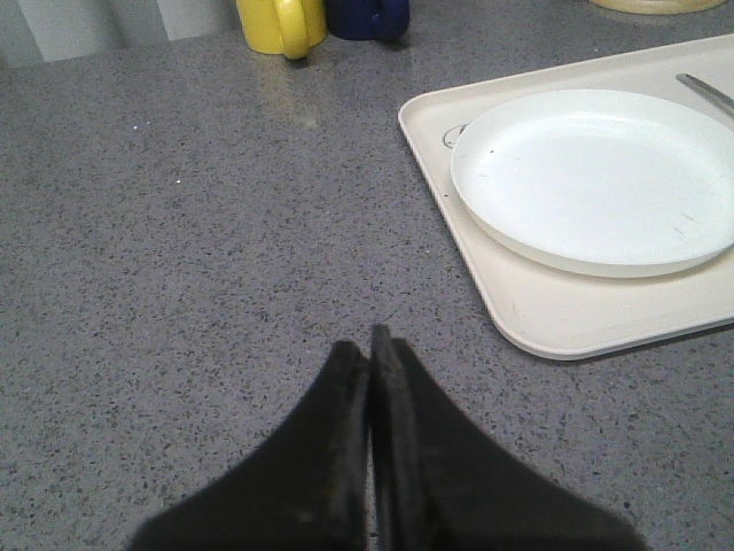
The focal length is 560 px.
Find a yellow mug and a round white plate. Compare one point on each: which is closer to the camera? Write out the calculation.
Yellow mug: at (287, 28), depth ≈ 52.0 cm
Round white plate: at (594, 183), depth ≈ 36.9 cm
Compare the depths: 36.9 < 52.0
Answer: round white plate
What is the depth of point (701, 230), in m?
0.328
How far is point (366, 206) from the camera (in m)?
0.381
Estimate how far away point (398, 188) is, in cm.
39.2
